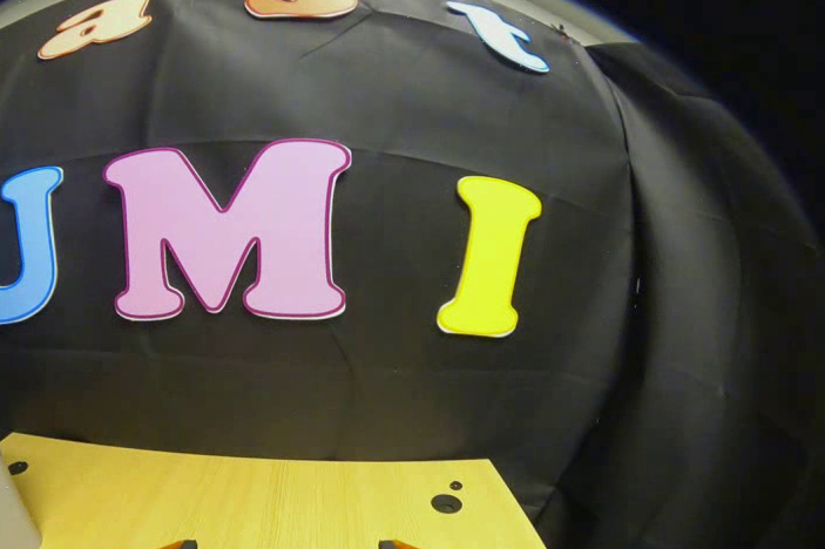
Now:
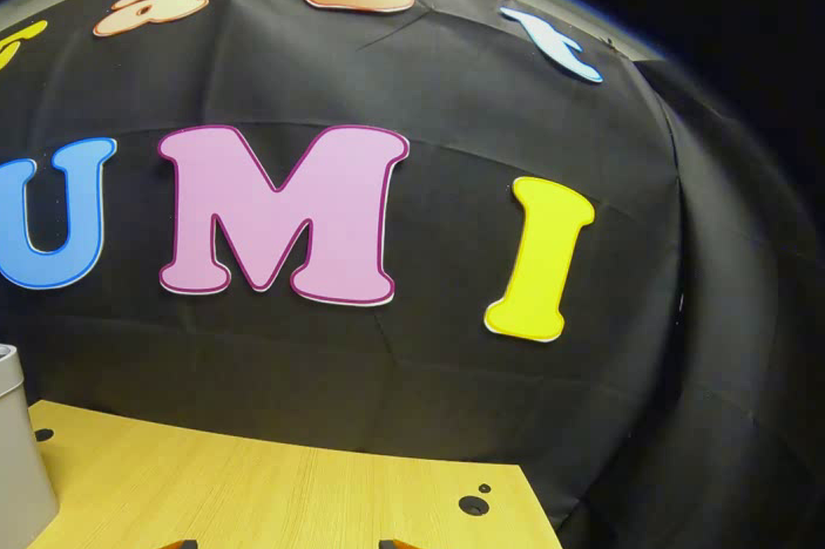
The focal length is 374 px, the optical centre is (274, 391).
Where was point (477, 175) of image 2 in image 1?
[421, 178]
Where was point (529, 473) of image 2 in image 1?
[500, 466]
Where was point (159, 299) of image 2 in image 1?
[116, 327]
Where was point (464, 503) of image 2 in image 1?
[436, 502]
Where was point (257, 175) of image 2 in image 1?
[202, 196]
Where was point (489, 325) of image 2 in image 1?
[443, 326]
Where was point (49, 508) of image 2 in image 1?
[33, 539]
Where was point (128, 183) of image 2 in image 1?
[79, 211]
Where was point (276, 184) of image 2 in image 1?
[221, 205]
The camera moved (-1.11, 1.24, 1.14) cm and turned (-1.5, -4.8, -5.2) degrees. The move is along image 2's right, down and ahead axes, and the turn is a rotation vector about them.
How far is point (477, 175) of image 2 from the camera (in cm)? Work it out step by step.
Same point in image 1: (421, 178)
Lens distortion: too large to triangulate
Estimated depth: about 38.5 cm
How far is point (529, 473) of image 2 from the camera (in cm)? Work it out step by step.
Same point in image 1: (500, 466)
Lens distortion: too large to triangulate
Estimated depth: about 61.9 cm
